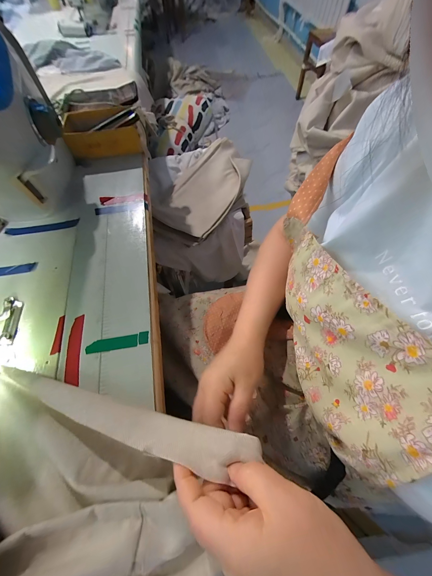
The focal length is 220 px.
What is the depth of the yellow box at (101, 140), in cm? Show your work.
Edges: (64, 141), (141, 131)
Physical size ≈ 16.4 cm
Size in pixels = √((141 - 64)² + (141 - 131)²) = 78 px
Distance = focal length · physical size / size in pixels = 220 · 16.4 / 78 = 46.3 cm
